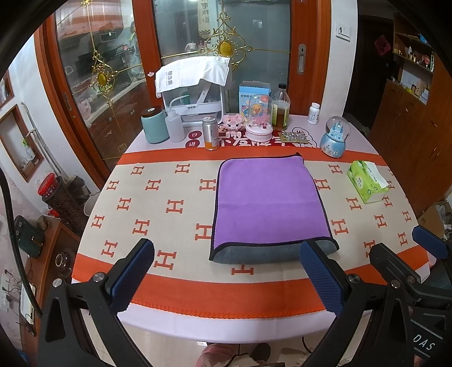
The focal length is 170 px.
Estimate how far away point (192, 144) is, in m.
0.640
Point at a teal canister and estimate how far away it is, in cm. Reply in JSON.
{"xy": [154, 125], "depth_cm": 60.2}
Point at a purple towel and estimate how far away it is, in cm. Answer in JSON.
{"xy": [268, 200], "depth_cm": 44.6}
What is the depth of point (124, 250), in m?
0.372
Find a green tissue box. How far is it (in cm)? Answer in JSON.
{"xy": [367, 185], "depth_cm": 39.3}
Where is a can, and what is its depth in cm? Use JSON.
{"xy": [211, 132], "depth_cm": 55.8}
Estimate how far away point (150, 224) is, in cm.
42.3
